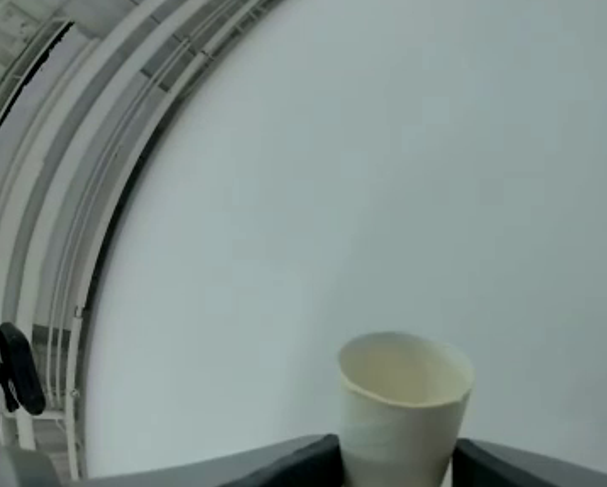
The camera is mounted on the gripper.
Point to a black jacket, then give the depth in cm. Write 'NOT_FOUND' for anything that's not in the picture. NOT_FOUND
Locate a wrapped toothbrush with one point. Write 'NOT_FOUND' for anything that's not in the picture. NOT_FOUND
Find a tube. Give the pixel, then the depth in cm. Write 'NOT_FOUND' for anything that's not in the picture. 400,423, 6.2 centimeters
